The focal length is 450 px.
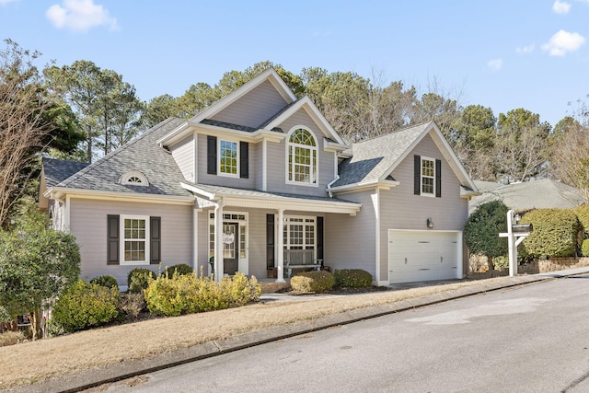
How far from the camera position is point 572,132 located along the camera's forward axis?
32.3 metres

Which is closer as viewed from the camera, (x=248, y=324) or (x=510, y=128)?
(x=248, y=324)

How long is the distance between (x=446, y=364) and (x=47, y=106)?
1864cm

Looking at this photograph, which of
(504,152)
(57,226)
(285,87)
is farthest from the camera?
(504,152)

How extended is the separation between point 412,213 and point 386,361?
12318 millimetres

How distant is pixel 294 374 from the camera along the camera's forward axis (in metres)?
6.01

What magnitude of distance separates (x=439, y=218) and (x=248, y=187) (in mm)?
8305

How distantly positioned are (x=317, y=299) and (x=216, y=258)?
3637 millimetres

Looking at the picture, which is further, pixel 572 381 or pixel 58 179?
pixel 58 179

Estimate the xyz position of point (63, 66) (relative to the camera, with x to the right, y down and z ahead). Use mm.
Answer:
(-17377, -9781, 33625)

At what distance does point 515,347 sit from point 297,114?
1285 centimetres

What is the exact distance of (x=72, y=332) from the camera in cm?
1066

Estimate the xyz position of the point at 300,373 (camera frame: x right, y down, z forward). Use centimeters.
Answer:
(8, 239, 604)

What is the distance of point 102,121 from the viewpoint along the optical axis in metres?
35.4

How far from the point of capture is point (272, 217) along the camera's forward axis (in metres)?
17.5

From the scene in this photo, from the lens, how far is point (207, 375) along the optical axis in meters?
6.26

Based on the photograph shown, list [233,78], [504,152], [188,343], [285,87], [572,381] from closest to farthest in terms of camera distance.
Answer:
[572,381] < [188,343] < [285,87] < [233,78] < [504,152]

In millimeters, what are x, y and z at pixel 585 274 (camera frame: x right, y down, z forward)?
(10539, 2830, 16141)

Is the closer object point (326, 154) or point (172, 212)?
point (172, 212)

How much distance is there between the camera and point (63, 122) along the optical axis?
21859 millimetres

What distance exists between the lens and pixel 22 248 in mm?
10430

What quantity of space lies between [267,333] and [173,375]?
2144 mm

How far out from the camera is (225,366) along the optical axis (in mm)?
6590
